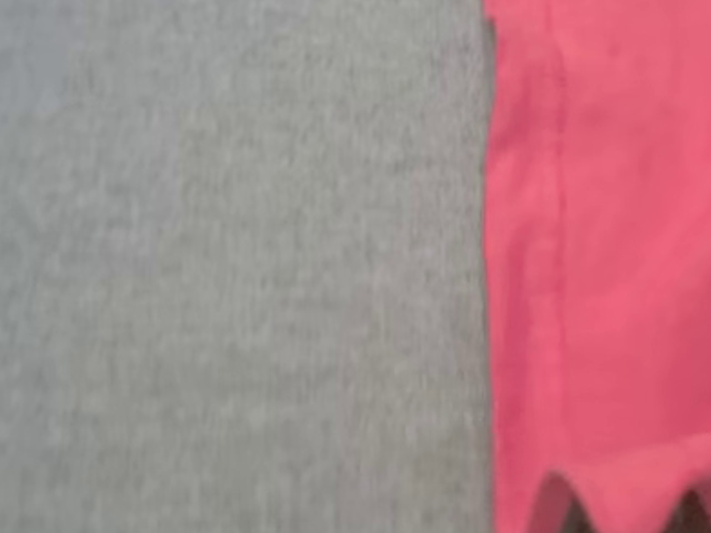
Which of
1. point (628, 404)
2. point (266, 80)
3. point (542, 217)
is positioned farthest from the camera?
point (266, 80)

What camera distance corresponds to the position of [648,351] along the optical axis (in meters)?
0.174

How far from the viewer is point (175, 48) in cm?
22.1

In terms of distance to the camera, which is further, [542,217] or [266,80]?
[266,80]

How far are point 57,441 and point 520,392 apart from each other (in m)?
0.082

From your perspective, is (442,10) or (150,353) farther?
(442,10)

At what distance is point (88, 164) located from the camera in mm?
203

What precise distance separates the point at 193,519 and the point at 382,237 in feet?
0.222

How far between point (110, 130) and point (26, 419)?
2.51 inches

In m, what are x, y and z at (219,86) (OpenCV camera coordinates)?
(-0.027, -0.037, 0.215)

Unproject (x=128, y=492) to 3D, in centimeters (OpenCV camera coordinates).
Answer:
(-3.9, 4.0, 16.8)

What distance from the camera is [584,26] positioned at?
8.85 inches

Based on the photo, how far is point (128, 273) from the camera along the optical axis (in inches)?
7.48

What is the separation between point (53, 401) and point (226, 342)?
3.0cm

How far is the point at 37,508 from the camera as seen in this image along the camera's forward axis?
16.7cm

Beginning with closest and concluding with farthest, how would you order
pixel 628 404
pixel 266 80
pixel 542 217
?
pixel 628 404 → pixel 542 217 → pixel 266 80

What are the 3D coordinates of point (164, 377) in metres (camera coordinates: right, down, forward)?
(-0.034, 0.021, 0.179)

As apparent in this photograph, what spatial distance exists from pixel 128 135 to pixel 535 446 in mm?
105

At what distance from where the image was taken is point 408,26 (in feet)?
0.750

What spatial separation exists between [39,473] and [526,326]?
91 millimetres

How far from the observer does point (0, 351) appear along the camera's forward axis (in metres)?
0.182

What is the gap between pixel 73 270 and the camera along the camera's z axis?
0.624 ft

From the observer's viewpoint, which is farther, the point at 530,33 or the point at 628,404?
the point at 530,33
